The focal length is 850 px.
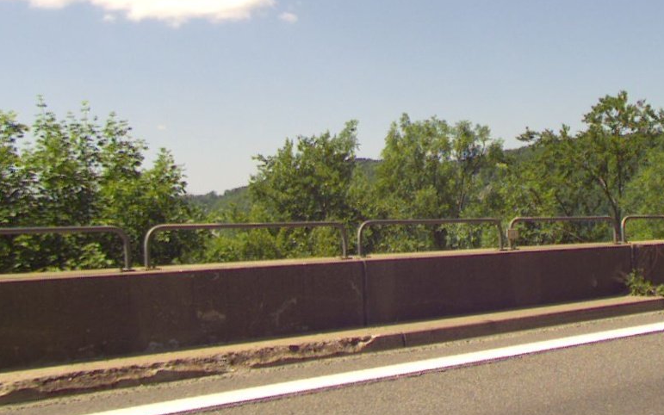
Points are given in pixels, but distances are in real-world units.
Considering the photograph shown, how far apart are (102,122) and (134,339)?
24.6ft

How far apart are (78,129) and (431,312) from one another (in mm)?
7401

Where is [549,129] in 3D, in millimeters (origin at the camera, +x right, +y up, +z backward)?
(7809, 2694, -30131)

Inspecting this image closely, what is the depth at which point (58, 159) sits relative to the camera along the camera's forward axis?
13.4 meters

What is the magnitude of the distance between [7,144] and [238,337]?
7.33 metres

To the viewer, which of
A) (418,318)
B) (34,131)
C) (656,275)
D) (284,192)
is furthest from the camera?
(284,192)

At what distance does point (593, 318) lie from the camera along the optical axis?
10438 mm

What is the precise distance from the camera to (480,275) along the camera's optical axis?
34.1ft

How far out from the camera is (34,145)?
14966 mm

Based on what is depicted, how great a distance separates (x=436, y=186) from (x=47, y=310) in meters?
21.4

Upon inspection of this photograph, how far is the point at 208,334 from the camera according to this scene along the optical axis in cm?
818

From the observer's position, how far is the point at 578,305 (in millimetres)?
10504

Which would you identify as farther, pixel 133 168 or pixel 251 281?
pixel 133 168

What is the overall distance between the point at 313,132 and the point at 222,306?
16.1 meters

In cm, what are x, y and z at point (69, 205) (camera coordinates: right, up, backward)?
(-410, 3, -1374)

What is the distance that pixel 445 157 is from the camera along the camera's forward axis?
29.6 meters

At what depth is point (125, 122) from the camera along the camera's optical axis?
14.5 metres

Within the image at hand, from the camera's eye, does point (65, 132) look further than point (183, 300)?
Yes

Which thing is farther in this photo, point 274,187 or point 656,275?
point 274,187

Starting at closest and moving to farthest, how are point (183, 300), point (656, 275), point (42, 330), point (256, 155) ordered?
point (42, 330)
point (183, 300)
point (656, 275)
point (256, 155)

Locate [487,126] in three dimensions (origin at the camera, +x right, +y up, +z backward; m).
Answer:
(5.55, 2.79, -30.16)

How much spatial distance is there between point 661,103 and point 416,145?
10.6 m

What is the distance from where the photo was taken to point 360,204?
22.8m
